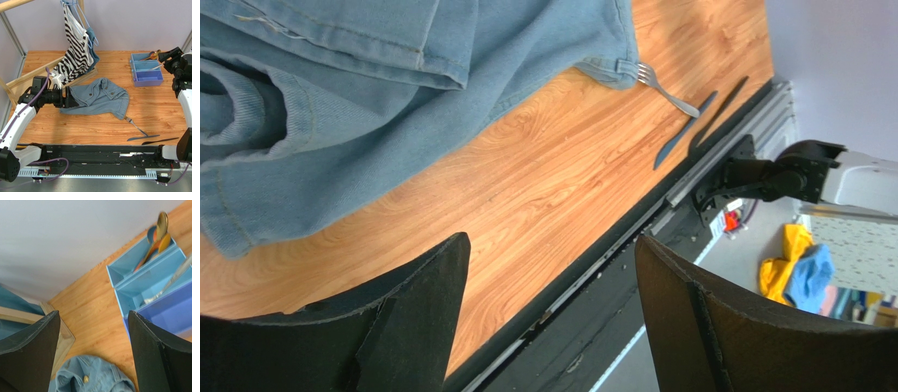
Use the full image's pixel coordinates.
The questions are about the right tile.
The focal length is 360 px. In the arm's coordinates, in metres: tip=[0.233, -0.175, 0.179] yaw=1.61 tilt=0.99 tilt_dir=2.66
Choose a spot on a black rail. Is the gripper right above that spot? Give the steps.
Black rail: at (626, 237)
Going straight down, the gripper lands at: (422, 209)
Error right in the image ≈ 0.255 m
Error up in the image ≈ -0.048 m
Image right, in the arm's axes = (cos(yaw), sin(yaw)) = (cos(1.61), sin(1.61)) = (-0.039, 0.999)
Image up, in the arm's axes = (-sin(yaw), cos(yaw)) = (-0.999, -0.039)
Move = error right × image right + error up × image up = 0.255 × (-0.039, 0.999) + (-0.048) × (-0.999, -0.039) = (0.038, 0.257) m
Goal = tip + move = (0.233, -0.175) + (0.038, 0.257) = (0.271, 0.082) m
Length of the move = √(0.038² + 0.257²) = 0.260 m
Lined up (within 0.02 m)? 0.260 ≥ 0.02, so no
